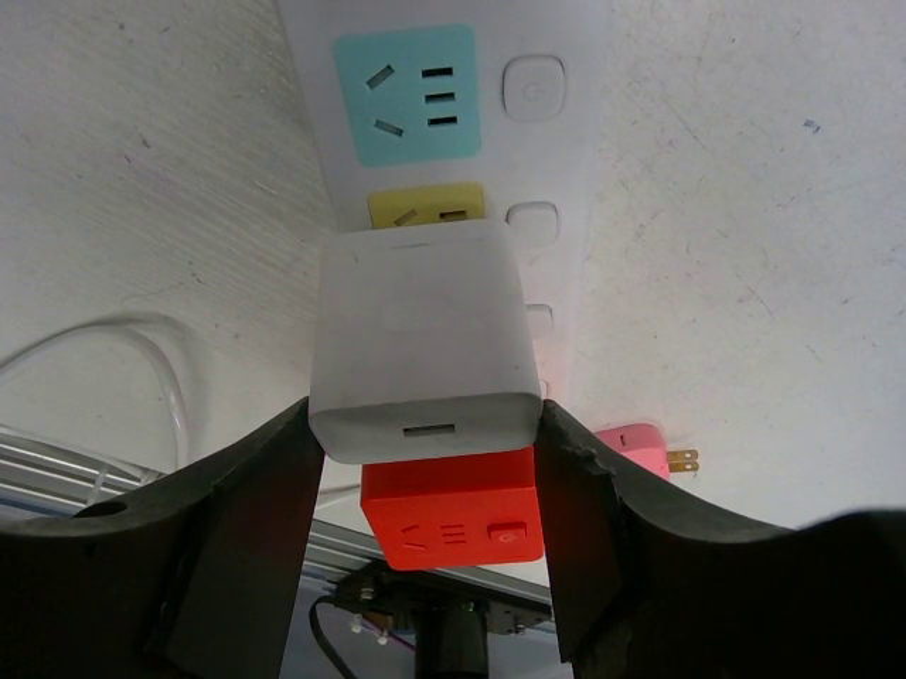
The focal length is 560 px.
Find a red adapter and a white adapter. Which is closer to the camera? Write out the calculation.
Red adapter: at (445, 512), depth: about 18.1 cm
White adapter: at (426, 374), depth: about 12.6 cm
Compare the depths: 12.6 < 18.1
Answer: white adapter
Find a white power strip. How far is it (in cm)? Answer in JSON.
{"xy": [473, 95], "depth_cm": 13.9}
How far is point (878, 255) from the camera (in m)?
0.222
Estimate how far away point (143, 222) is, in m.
0.198
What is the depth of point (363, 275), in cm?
14.4
